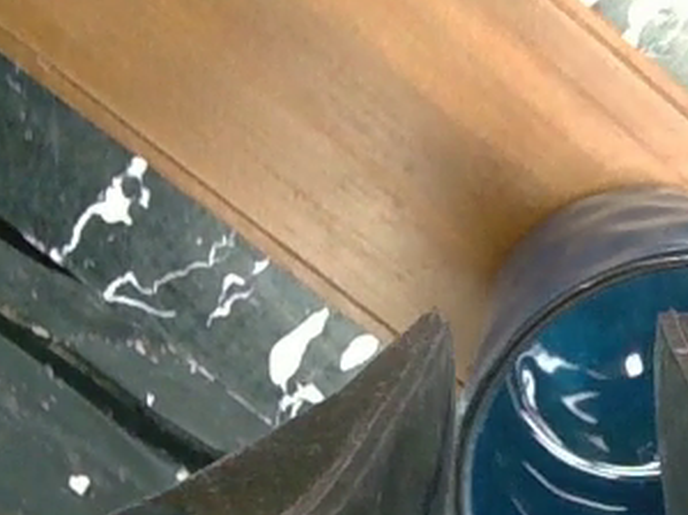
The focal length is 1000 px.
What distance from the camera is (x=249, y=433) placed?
311 mm

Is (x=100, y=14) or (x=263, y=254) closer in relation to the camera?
(x=100, y=14)

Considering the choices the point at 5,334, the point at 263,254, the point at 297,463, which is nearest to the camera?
the point at 297,463

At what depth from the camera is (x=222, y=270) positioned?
29.6cm

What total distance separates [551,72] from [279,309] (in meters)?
0.106

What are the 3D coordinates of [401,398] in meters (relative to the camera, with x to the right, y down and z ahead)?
(0.006, 0.015, 0.109)

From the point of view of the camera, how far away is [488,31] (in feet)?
0.796

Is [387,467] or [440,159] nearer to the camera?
[387,467]

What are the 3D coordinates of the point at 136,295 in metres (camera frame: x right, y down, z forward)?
(-0.056, 0.010, 0.302)

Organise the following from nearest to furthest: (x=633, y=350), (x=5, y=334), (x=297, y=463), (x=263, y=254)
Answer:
(x=297, y=463) < (x=633, y=350) < (x=263, y=254) < (x=5, y=334)

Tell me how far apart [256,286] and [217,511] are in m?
0.217

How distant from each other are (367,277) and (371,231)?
0.012 metres

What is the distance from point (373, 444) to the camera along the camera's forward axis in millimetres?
96

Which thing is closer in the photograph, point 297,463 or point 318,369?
point 297,463

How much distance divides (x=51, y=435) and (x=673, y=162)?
198mm

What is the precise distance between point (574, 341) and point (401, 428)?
150 millimetres

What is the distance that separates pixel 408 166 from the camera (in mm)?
255

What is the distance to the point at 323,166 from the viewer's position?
258mm

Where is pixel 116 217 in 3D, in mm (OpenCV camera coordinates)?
(-61, -12, 297)

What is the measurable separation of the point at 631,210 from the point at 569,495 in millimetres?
71

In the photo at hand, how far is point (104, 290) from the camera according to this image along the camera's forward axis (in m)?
0.303

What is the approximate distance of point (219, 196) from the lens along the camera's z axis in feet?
0.869

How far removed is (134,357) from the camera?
0.310 meters
